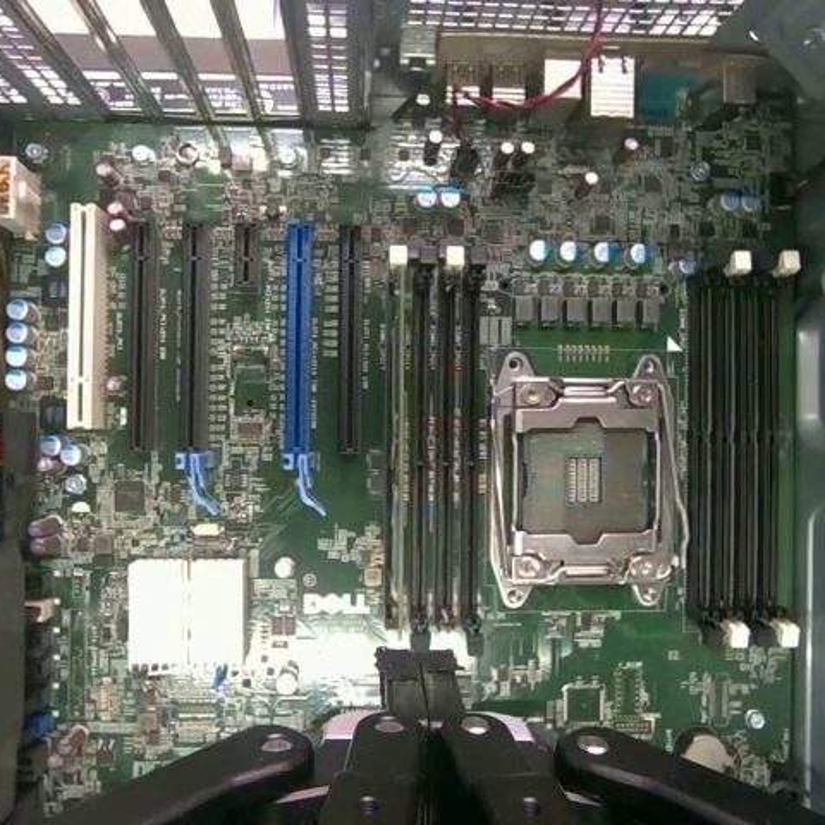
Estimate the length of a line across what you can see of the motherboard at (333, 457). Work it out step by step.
True size ≈ 30.5 cm
Edge pixels: (40, 467), (791, 443)
Apparent size = √((791 − 40)² + (467 − 443)²) = 751 px
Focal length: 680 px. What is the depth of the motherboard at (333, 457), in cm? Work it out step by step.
Distance = focal length × true size / apparent size = 680 × 30.5 / 751 = 27.6 cm
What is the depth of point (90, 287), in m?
0.258
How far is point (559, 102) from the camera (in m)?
0.258
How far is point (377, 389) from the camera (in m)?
0.277
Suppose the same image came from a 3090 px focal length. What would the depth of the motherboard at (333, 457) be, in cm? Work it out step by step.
Distance = focal length × true size / apparent size = 3090 × 30.5 / 751 = 125.5 cm
